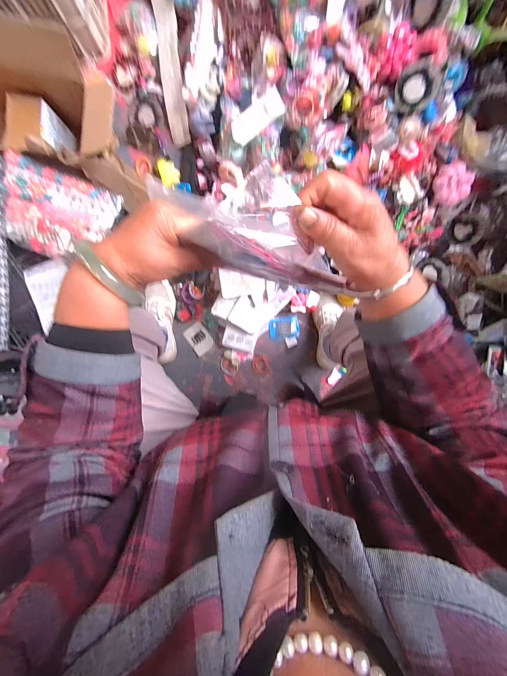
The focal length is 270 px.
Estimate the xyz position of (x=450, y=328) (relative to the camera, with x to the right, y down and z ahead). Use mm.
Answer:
(195, -10, 268)

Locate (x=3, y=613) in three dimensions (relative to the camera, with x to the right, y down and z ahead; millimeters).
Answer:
(-121, 134, 131)

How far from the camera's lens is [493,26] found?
0.661 metres

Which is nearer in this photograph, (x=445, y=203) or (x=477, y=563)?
(x=477, y=563)

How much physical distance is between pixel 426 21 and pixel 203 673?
40.61 inches

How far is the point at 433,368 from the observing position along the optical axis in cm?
26.9

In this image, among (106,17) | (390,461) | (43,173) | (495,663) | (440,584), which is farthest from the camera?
(106,17)

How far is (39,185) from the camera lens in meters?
0.554

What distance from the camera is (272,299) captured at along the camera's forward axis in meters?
0.740

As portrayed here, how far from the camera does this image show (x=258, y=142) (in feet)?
2.248

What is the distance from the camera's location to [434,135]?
0.690 meters

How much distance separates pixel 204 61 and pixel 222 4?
0.127 meters

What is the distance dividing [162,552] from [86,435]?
0.449ft

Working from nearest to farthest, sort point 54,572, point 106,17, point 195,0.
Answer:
point 54,572
point 195,0
point 106,17

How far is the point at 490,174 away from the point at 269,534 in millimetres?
1037

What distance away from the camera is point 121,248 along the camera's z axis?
0.767ft

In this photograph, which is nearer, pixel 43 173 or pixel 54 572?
pixel 54 572

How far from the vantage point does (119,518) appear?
7.94 inches

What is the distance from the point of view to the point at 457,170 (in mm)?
685

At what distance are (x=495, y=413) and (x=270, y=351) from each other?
580mm

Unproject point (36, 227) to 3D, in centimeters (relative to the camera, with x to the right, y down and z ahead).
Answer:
(-42.9, -21.8, 53.3)

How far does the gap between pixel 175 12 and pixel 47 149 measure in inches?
19.16

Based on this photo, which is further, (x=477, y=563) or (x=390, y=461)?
(x=390, y=461)
